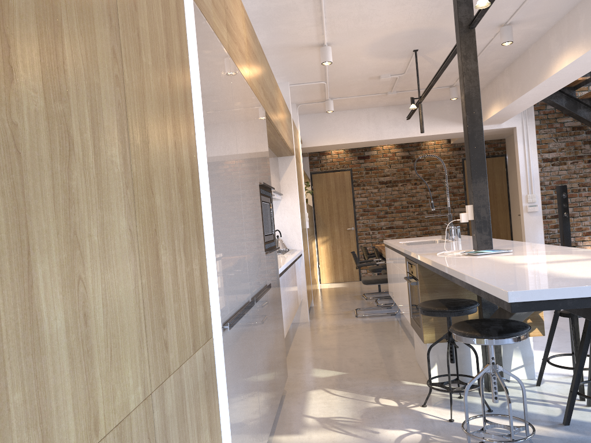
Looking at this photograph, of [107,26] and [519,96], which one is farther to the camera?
[519,96]

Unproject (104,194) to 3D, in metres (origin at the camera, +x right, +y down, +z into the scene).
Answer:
(-0.36, -0.07, 0.97)

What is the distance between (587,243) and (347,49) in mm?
5049

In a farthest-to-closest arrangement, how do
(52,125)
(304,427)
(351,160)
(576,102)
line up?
(351,160), (576,102), (304,427), (52,125)

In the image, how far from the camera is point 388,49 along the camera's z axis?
5.20m

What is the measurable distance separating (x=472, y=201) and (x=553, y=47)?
106 inches

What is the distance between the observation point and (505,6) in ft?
14.2

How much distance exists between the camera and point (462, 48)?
128 inches

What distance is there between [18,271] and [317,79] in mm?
5709

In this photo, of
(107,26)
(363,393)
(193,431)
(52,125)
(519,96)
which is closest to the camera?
(52,125)

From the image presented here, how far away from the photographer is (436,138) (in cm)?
819

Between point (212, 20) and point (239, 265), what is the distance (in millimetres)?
1015

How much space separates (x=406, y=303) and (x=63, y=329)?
3799 mm

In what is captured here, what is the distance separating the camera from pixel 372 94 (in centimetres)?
703

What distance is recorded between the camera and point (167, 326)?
1.25 m

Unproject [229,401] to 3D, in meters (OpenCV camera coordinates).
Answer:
(-0.23, 0.62, 1.83)

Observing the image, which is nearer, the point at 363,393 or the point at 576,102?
the point at 363,393

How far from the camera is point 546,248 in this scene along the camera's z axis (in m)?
3.02

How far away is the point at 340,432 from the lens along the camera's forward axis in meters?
2.85

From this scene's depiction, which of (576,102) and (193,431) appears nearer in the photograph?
(193,431)

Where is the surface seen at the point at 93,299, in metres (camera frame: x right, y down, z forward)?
(-0.35, 0.12, 0.90)

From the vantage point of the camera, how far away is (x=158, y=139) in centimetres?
130

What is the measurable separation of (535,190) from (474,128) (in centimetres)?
512
